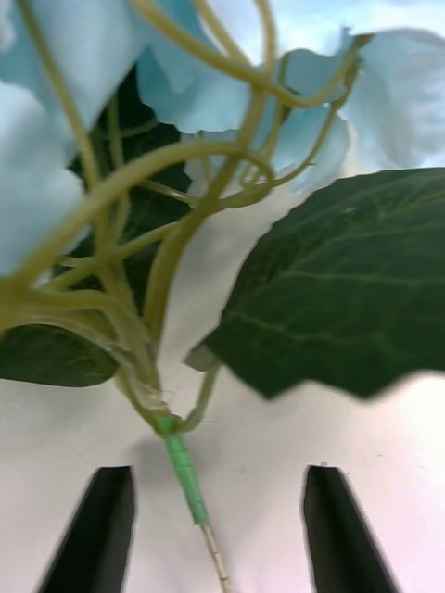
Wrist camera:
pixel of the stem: column 185, row 477
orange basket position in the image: no orange basket visible
